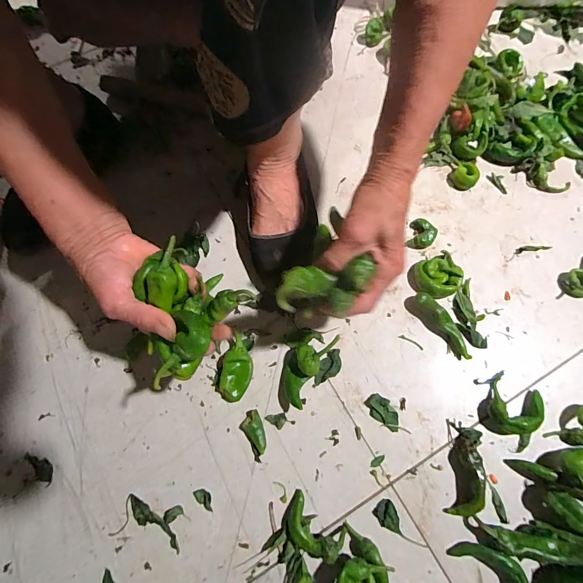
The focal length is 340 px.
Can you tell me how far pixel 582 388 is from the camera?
1.245 feet

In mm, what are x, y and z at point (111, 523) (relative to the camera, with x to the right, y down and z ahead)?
(-188, 243, 352)

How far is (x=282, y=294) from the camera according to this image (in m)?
0.264

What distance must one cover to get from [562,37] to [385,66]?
0.308m

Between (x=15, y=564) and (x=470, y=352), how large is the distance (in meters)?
0.537

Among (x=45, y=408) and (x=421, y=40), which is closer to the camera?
(x=421, y=40)

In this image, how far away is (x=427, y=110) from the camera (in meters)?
0.284

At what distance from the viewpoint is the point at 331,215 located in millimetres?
341

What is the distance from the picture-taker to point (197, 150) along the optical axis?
1.667 feet

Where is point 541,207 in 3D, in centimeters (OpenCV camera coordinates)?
(34.6, -11.7, 46.6)

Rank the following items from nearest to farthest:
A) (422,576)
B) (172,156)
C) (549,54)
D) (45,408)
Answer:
(422,576), (45,408), (172,156), (549,54)

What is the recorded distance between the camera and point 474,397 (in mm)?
379

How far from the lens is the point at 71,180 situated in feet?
0.936

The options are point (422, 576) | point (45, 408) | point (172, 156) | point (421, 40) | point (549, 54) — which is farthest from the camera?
point (549, 54)

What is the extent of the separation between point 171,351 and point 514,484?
0.374 metres

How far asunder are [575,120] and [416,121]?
0.392m

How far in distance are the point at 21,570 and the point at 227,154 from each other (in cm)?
54.4

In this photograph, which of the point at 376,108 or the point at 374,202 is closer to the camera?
the point at 374,202

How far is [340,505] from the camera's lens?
350 millimetres

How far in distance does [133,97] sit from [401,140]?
45.1 centimetres

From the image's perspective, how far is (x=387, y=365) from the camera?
1.292 feet

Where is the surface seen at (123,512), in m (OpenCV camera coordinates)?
(-0.177, 0.232, 0.355)

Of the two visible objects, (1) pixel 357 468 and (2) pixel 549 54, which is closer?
(1) pixel 357 468
